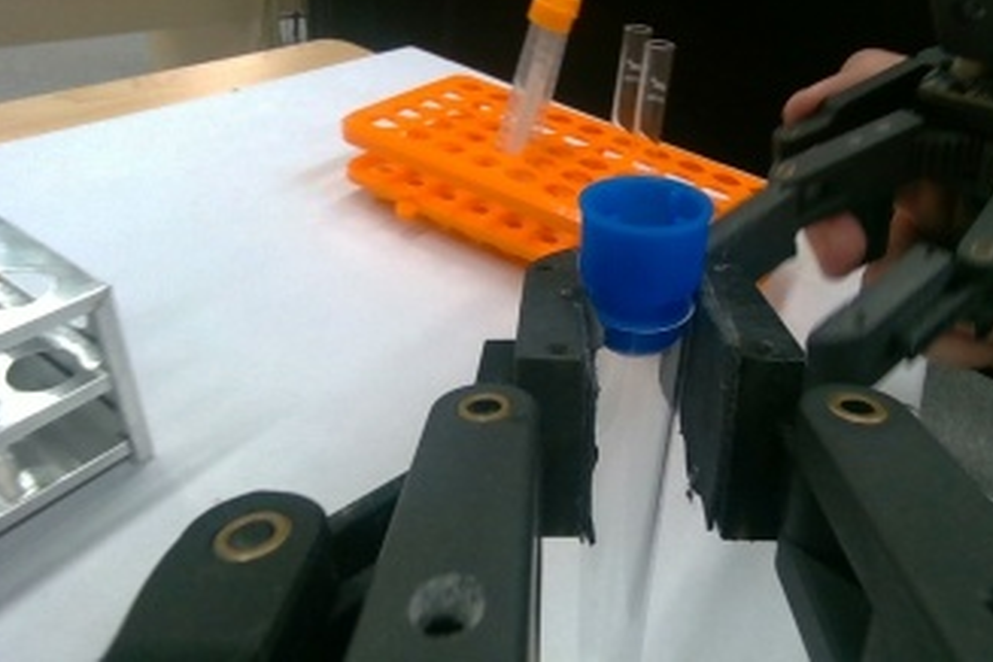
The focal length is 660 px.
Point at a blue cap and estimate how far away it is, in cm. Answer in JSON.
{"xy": [648, 277], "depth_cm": 9.0}
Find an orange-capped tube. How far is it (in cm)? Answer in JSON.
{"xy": [554, 4], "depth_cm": 32.0}
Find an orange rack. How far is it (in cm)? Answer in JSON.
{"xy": [435, 168], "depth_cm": 34.9}
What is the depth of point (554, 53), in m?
0.332
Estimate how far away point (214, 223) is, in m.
0.348
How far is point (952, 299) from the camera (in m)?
0.155
